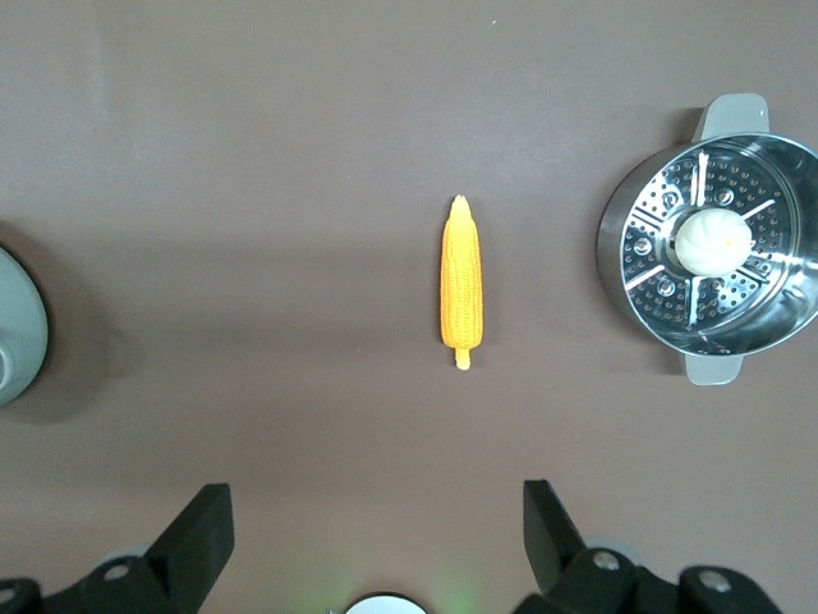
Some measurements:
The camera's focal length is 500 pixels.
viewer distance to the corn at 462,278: 57.2 cm
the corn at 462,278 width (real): 4.6 cm
